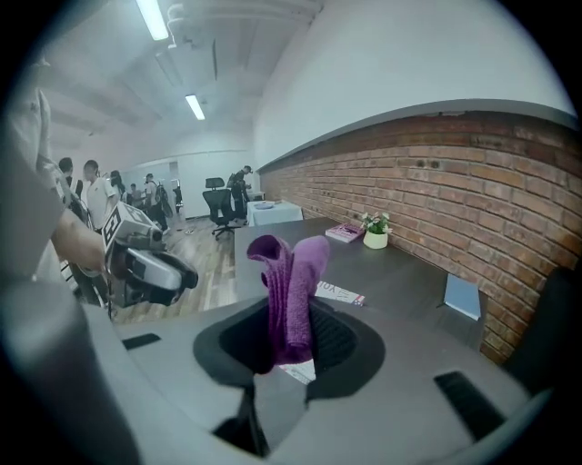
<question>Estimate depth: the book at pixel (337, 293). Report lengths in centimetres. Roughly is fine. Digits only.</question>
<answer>35</answer>
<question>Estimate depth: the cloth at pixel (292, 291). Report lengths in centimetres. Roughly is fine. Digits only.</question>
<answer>9</answer>
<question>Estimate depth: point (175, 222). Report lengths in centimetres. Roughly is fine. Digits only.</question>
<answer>353</answer>
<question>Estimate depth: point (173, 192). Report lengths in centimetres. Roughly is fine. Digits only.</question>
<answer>349</answer>
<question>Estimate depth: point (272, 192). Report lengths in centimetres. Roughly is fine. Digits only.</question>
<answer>292</answer>
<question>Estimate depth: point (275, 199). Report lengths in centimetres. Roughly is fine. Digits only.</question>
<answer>277</answer>
